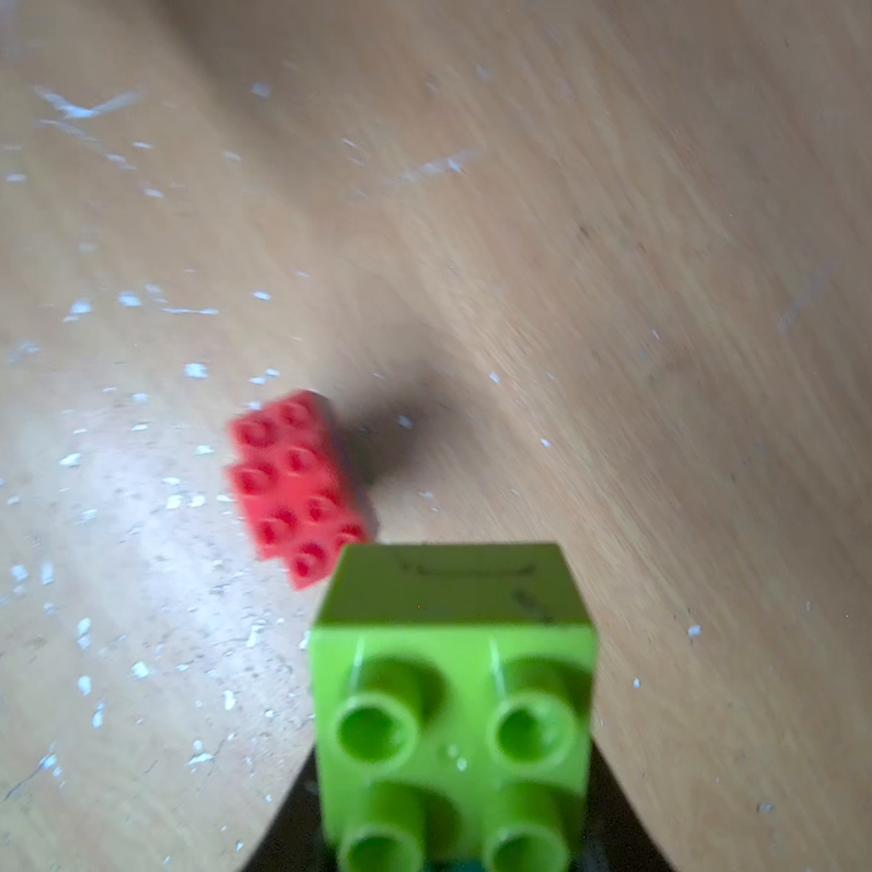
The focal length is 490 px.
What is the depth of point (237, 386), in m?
0.272
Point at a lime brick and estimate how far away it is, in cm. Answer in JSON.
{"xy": [454, 637], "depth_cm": 5.6}
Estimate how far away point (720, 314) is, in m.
0.295
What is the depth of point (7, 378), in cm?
26.3
